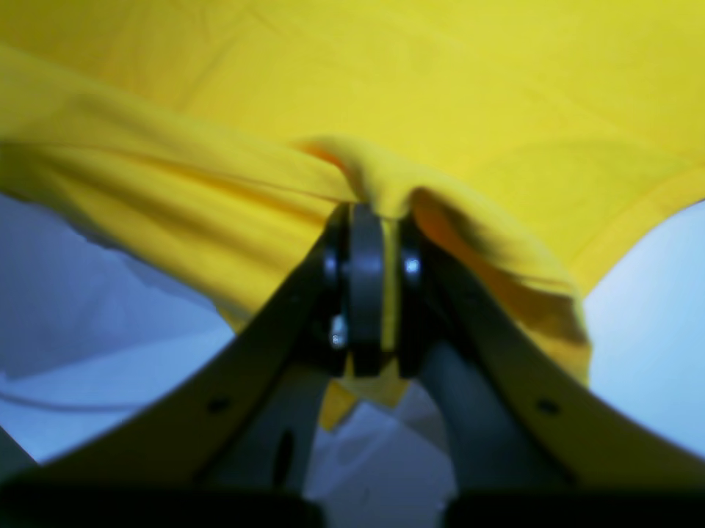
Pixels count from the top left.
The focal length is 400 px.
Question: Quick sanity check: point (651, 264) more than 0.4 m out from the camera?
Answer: No

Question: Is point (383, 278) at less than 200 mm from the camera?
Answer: Yes

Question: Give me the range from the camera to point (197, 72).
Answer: I'd say 27.4 cm.

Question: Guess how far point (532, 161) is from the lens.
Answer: Point (532, 161) sits about 21.5 cm away.

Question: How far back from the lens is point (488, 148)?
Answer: About 22.3 cm.

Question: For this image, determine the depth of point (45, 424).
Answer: Approximately 26.8 cm.

